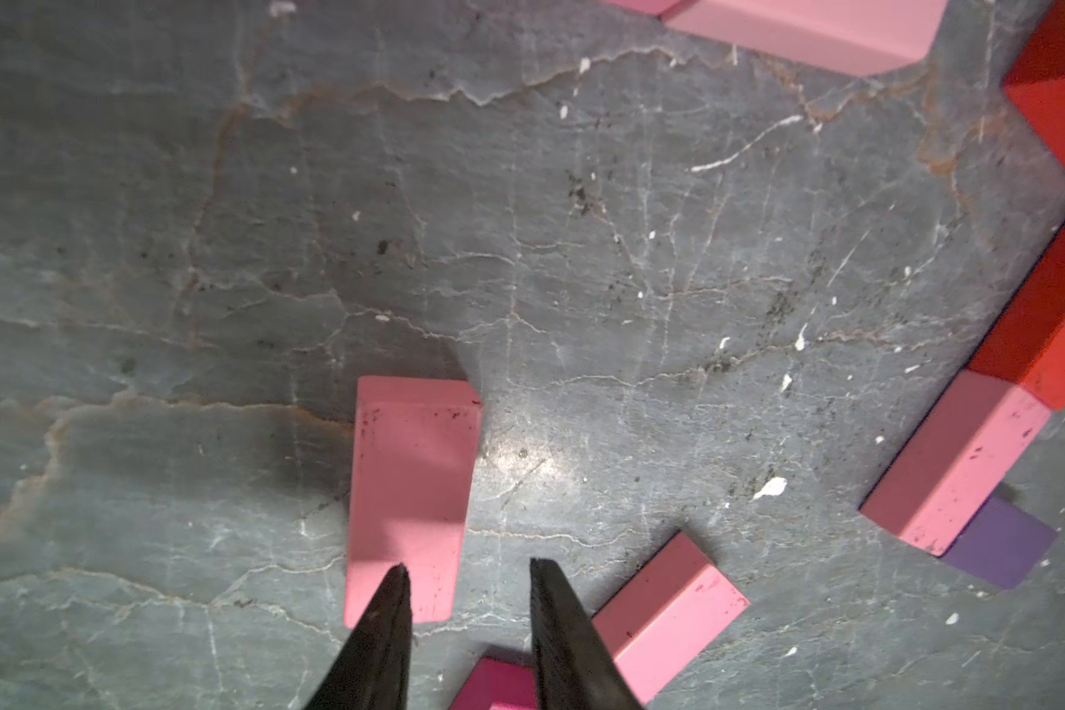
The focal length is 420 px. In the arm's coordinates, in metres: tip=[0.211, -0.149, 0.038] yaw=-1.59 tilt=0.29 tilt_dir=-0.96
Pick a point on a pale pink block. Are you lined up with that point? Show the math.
Pale pink block: at (677, 604)
Going straight down, the gripper lands at: (463, 564)
Offset right in the image: about 0.070 m
Offset up in the image: about -0.033 m
Image right, in the arm's axes = (cos(yaw), sin(yaw)) = (cos(-1.59), sin(-1.59)) = (-0.019, -1.000)
Image up, in the arm's axes = (-sin(yaw), cos(yaw)) = (1.000, -0.019)
Move = offset right * image right + offset up * image up = 0.070 * (-0.019, -1.000) + (-0.033) * (1.000, -0.019) = (-0.034, -0.069) m
New position = tip + move = (0.211, -0.149) + (-0.034, -0.069) = (0.177, -0.218) m
Distance to move = sqrt((-0.034)^2 + (-0.069)^2) = 0.077 m
Lined up (within 0.02 m)? 0.077 >= 0.02, so no
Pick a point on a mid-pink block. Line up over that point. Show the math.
Mid-pink block: at (416, 446)
Going straight down, the gripper lands at: (463, 564)
Offset right in the image: about -0.011 m
Offset up in the image: about 0.033 m
Image right, in the arm's axes = (cos(yaw), sin(yaw)) = (cos(-1.59), sin(-1.59)) = (-0.019, -1.000)
Image up, in the arm's axes = (-sin(yaw), cos(yaw)) = (1.000, -0.019)
Move = offset right * image right + offset up * image up = -0.011 * (-0.019, -1.000) + 0.033 * (1.000, -0.019) = (0.033, 0.010) m
New position = tip + move = (0.211, -0.149) + (0.033, 0.010) = (0.244, -0.139) m
Distance to move = sqrt(0.033^2 + 0.010^2) = 0.034 m
Lined up before the move (within 0.02 m)? 0.034 >= 0.02, so no
